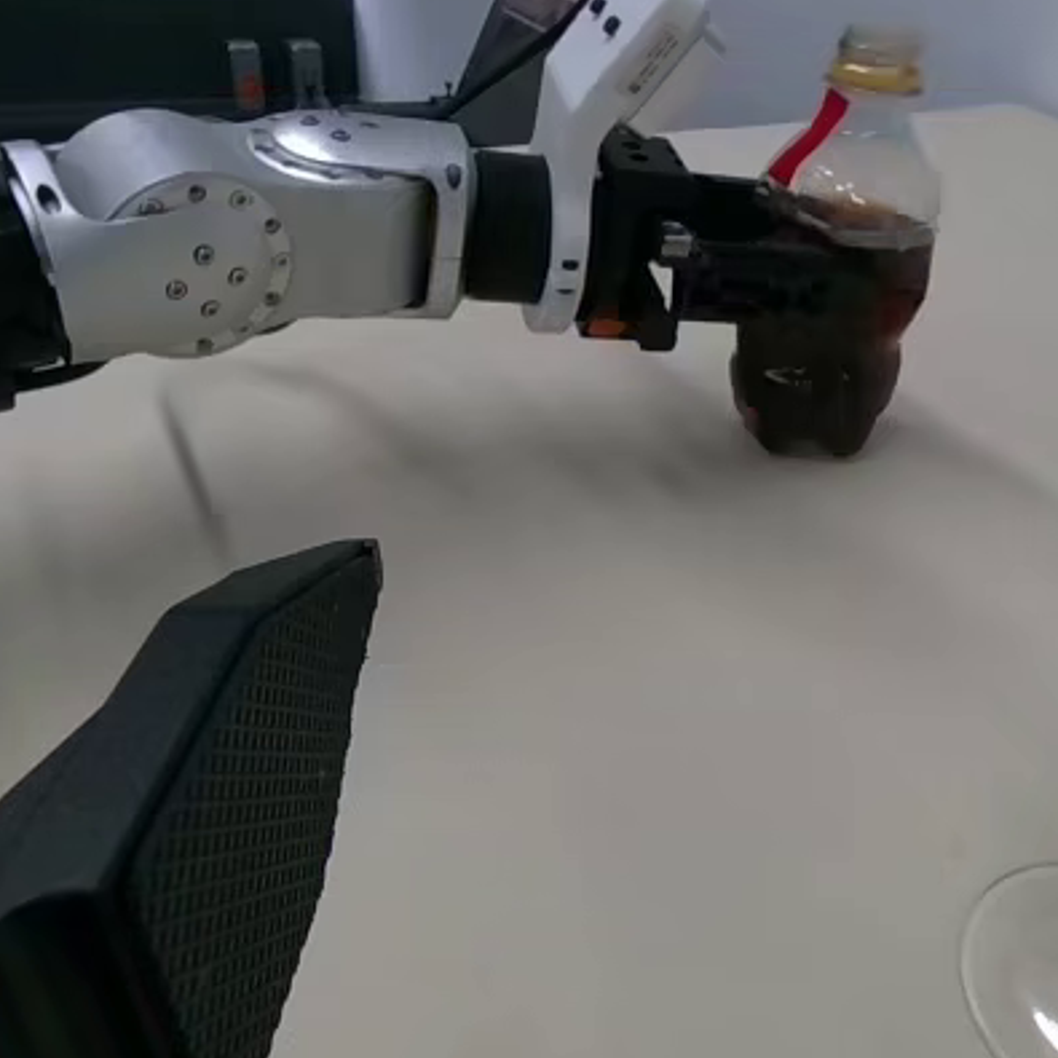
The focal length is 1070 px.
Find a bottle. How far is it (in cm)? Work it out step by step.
Location: (850, 188)
Endpoints: (808, 452), (877, 32)
Apparent size = √((877 - 808)² + (452 - 32)²) = 426 px
Real size ≈ 14.5 cm
Distance from the camera = focal length × real size / apparent size = 1070 × 14.5 / 426 = 36.4 cm
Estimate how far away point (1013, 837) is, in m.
0.246
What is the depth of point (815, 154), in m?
0.353
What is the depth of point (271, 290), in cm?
29.3
